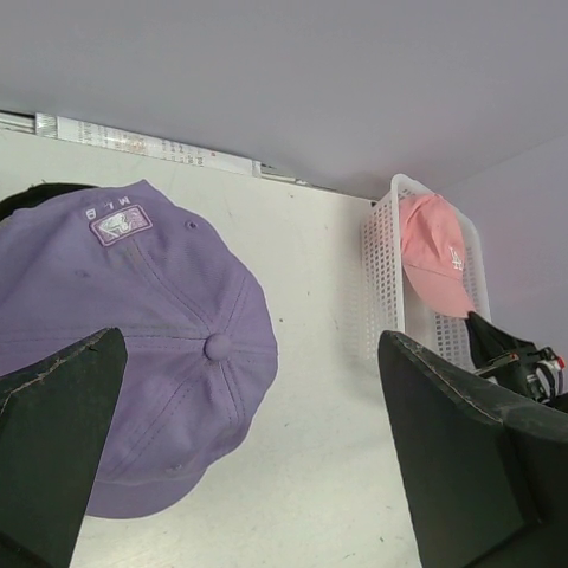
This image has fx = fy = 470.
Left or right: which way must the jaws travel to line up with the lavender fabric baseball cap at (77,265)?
Left.

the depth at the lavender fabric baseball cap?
Roughly 230 mm from the viewpoint.

